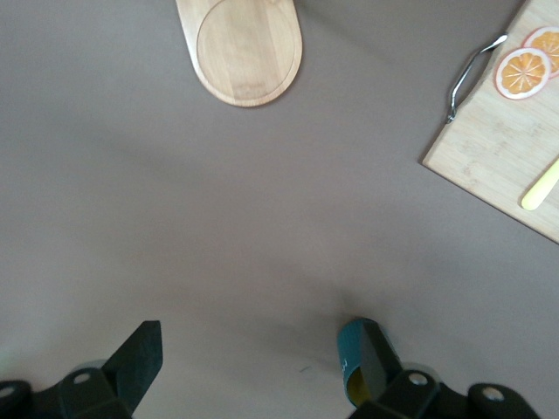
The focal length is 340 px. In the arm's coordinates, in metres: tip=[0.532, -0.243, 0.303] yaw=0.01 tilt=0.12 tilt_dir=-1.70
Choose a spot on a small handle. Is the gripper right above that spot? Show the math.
Small handle: pixel (490, 47)
Spot straight below the gripper: (278, 212)
Error right in the picture: about 0.260 m
Error up in the picture: about 0.201 m
Picture right, in the arm's axes = (cos(yaw), sin(yaw)) = (cos(0.01), sin(0.01)) = (1.000, 0.010)
Picture up, in the arm's axes = (-sin(yaw), cos(yaw)) = (-0.010, 1.000)
Move = error right * picture right + error up * picture up = 0.260 * (1.000, 0.010) + 0.201 * (-0.010, 1.000) = (0.258, 0.204) m
Target = tip + move = (0.532, -0.243) + (0.258, 0.204) = (0.790, -0.039) m
Length of the move = sqrt(0.258^2 + 0.204^2) = 0.329 m
Lined up (within 0.02 m)? 0.329 >= 0.02, so no
